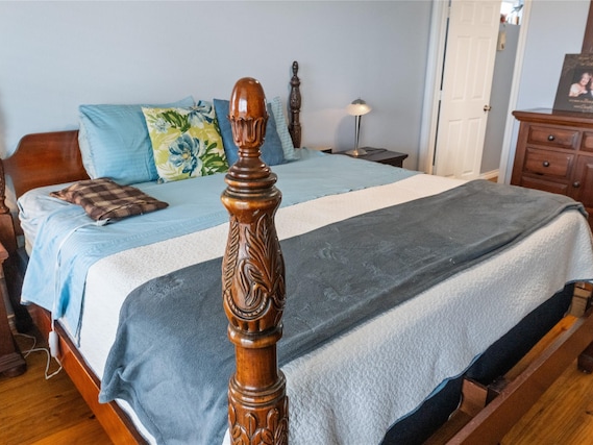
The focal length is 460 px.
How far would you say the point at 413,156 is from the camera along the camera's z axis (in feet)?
13.8

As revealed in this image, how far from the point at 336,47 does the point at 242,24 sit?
2.68 ft

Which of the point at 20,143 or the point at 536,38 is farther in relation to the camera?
the point at 536,38

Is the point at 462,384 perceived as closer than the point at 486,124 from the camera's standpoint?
Yes

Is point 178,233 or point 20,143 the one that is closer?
point 178,233

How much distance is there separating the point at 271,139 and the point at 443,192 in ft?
3.42

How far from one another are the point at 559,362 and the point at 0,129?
252 cm

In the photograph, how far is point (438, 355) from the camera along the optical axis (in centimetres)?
118

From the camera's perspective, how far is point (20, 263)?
2.15 metres

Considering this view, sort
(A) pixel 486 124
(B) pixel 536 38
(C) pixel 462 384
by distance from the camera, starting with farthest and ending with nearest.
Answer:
(A) pixel 486 124
(B) pixel 536 38
(C) pixel 462 384

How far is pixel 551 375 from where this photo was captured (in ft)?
5.17

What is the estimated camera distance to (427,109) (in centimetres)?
409

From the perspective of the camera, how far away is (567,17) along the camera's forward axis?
3284 mm

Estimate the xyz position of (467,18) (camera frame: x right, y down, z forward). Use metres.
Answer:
(1.47, -1.76, 3.97)

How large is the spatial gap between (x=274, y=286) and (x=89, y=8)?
2.18 meters

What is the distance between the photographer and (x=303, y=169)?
258cm

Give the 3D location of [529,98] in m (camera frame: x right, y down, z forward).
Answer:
(1.82, -0.97, 3.59)

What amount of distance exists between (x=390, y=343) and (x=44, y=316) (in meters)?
1.49

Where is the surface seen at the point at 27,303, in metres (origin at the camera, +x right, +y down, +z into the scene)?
(-1.08, 0.33, 1.87)

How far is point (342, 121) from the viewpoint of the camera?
354 cm

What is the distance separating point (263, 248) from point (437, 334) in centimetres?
74

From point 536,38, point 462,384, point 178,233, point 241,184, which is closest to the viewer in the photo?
point 241,184

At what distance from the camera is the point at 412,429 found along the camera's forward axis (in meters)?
1.20
